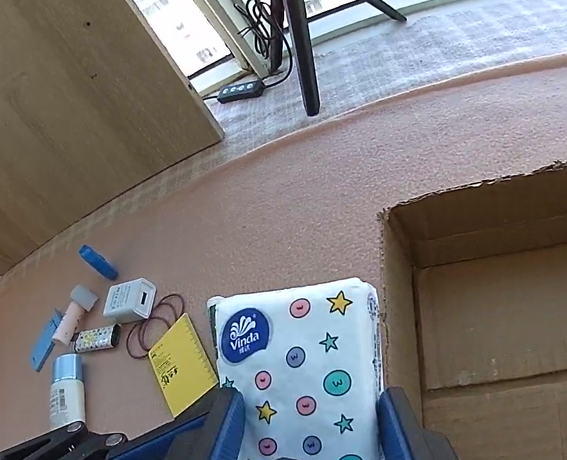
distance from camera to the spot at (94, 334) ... 14.2 in
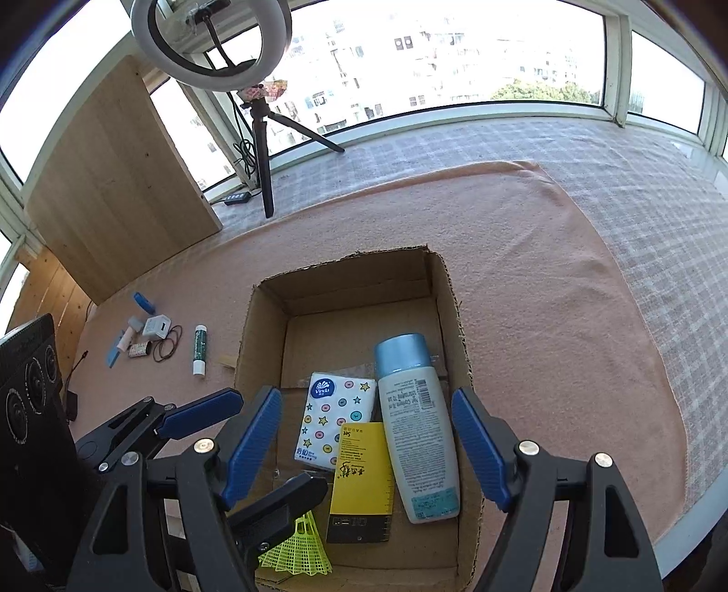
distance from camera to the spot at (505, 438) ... 3.0 in
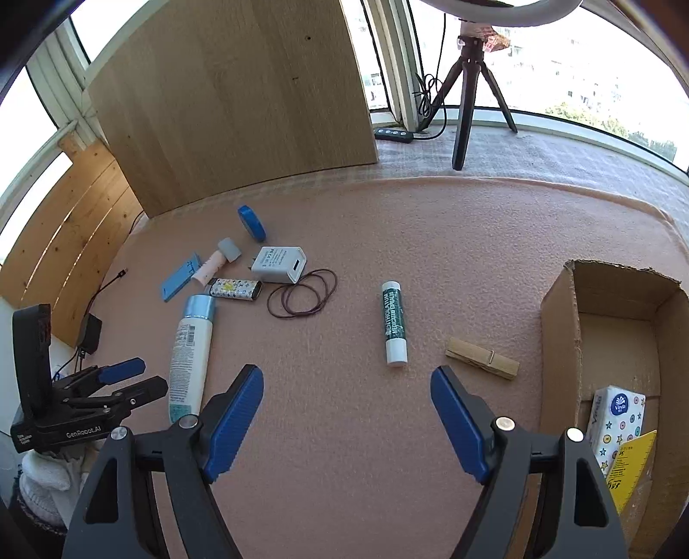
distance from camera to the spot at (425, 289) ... 8.9 in
